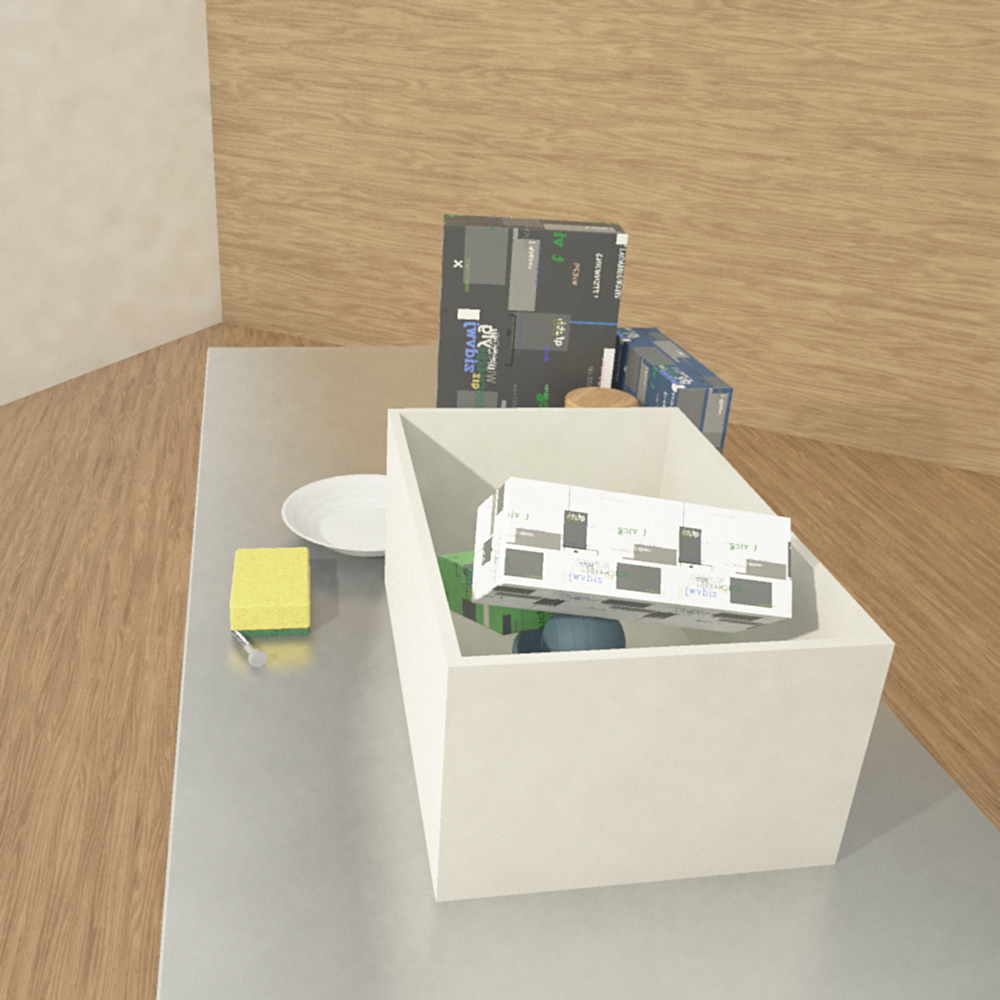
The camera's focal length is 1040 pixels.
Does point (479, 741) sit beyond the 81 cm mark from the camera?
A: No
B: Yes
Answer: A: No
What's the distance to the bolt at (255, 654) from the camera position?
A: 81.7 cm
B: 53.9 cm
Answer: A: 81.7 cm
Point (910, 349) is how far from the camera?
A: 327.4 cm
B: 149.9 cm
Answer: A: 327.4 cm
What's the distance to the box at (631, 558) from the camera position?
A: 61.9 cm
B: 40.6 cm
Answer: A: 61.9 cm
